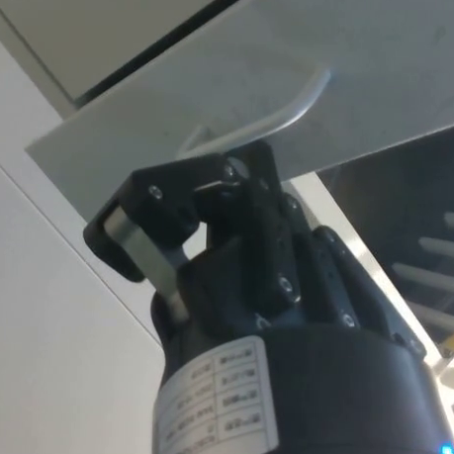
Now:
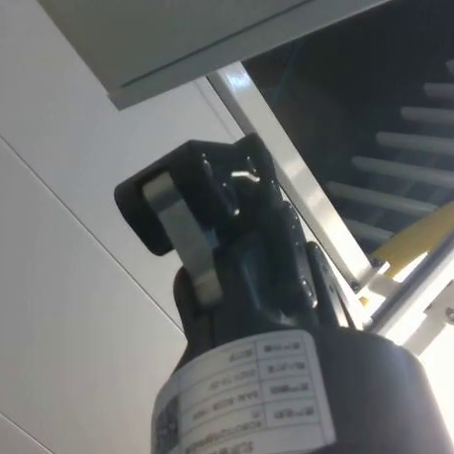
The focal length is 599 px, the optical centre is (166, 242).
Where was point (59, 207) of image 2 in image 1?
[106, 291]
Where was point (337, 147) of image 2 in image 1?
[402, 228]
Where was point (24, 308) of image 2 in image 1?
[65, 395]
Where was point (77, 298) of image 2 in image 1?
[121, 386]
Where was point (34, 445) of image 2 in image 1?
out of view
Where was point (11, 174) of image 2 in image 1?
[59, 258]
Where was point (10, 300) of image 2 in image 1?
[52, 386]
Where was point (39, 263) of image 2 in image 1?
[82, 349]
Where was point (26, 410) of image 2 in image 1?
out of view
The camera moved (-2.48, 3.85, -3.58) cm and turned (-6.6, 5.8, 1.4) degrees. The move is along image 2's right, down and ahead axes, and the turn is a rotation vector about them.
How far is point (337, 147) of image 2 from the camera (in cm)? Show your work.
In image 1: (402, 228)
Lens distortion: small
Corrected for the turn = (402, 228) rotated by (6.6, -5.8, -1.4) degrees = (335, 155)
Parallax in y = 155 − 147 = 8 px, too small to triangulate
Depth by eye ≈ 276.4 cm
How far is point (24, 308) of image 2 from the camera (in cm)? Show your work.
In image 1: (65, 395)
Lens distortion: small
Corrected for the turn = (65, 395) rotated by (6.6, -5.8, -1.4) degrees = (7, 329)
Parallax in y = 329 − 308 = 21 px
Pixels from centre = 329 − 242 = 87 px
Depth = (focal length × move down − pixels from centre × move ahead) / parallax = (599 × 3.85 − 87 × (-3.58)) / 21 = (2306.15 − (-311.46)) / 21 = 2617.61 / 21 = 124.6 cm
